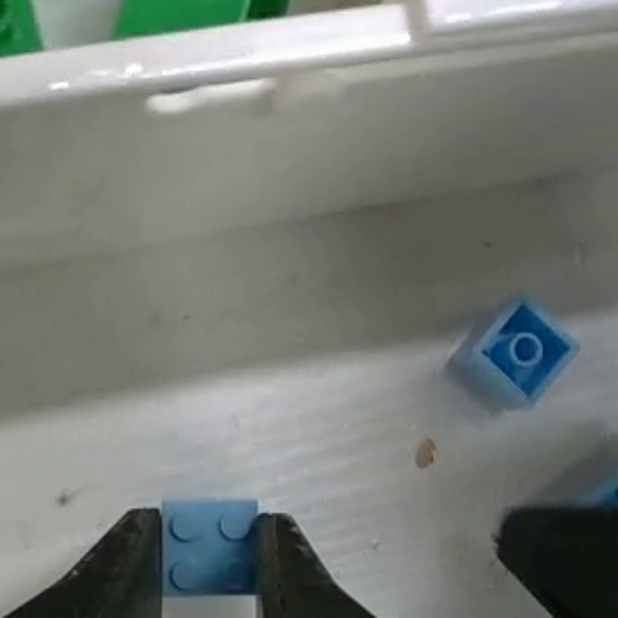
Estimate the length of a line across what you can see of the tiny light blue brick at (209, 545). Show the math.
Real size ~ 1.5 cm
Endpoints: (209, 500), (209, 594)
Size in pixels = 594 - 500 = 94 px
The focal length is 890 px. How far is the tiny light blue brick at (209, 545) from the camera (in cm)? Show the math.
Distance from the camera = focal length * real size / size in pixels = 890 * 1.5 / 94 = 14.2 cm
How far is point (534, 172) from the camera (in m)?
0.169
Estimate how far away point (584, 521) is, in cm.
13.3
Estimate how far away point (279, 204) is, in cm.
15.4
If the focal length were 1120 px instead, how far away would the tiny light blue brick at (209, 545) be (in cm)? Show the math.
Distance from the camera = focal length * real size / size in pixels = 1120 * 1.5 / 94 = 17.9 cm
